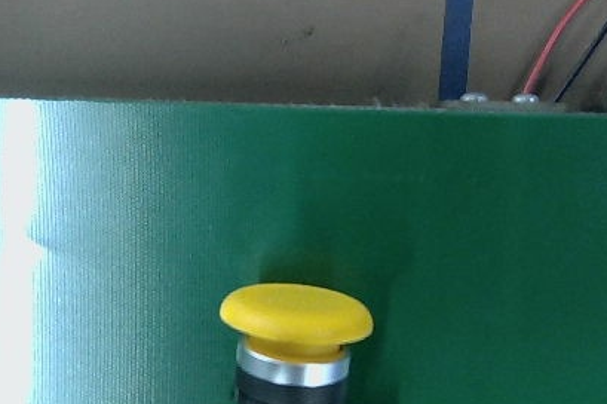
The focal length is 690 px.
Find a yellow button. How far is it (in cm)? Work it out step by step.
Position in the image: (293, 321)
Edges: (226, 323), (371, 323)
Span in pixels = 371 − 226 = 145 px
True span ≈ 3.9 cm
Depth = focal length × true span / span in pixels = 690 × 3.9 / 145 = 18.6 cm
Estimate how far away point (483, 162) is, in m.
0.190
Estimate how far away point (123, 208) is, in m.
0.196
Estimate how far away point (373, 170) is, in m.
0.192
